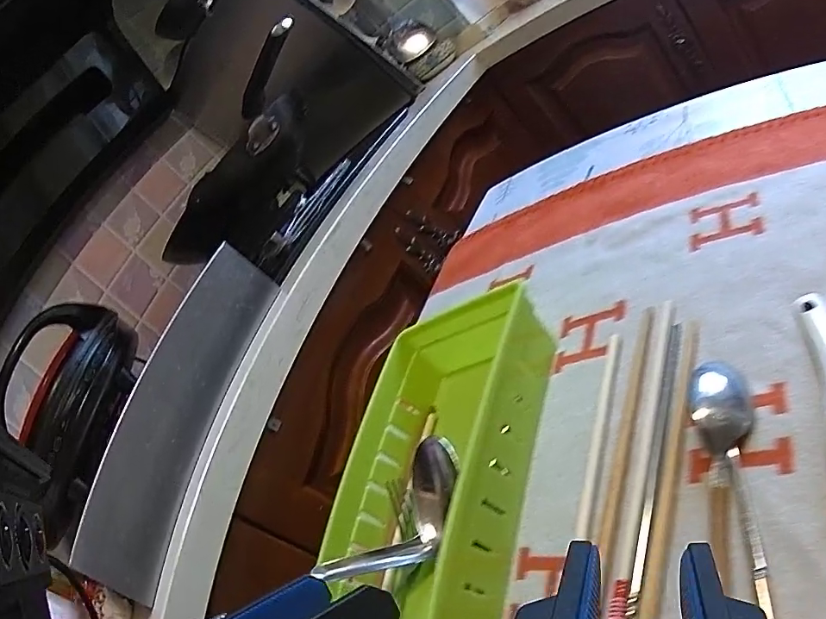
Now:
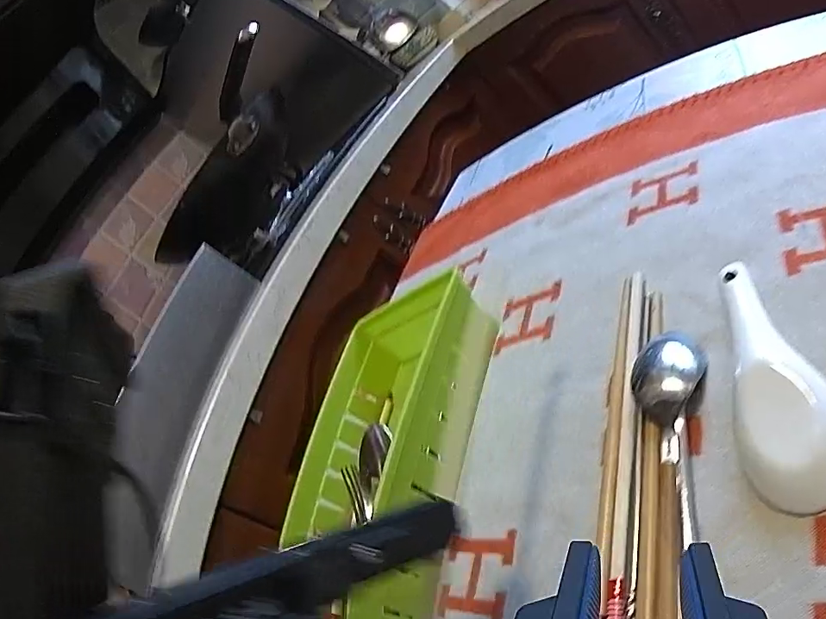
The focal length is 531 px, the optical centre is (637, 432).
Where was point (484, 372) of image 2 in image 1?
[544, 389]
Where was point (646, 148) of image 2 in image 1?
[700, 176]
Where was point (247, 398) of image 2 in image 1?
[267, 405]
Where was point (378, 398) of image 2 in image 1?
[420, 411]
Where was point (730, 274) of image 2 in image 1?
[808, 304]
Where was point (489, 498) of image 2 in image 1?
[562, 515]
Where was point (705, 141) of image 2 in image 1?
[763, 174]
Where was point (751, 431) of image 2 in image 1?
out of view
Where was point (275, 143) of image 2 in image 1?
[292, 146]
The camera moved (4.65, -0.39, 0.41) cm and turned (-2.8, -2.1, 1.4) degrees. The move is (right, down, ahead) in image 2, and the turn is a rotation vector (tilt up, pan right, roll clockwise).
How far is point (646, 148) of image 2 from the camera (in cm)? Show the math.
In image 1: (700, 176)
Lens distortion: too large to triangulate
Depth by eye ≈ 33.0 cm
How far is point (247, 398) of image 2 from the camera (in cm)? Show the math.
In image 1: (267, 405)
Lens distortion: too large to triangulate
Depth by eye ≈ 39.7 cm
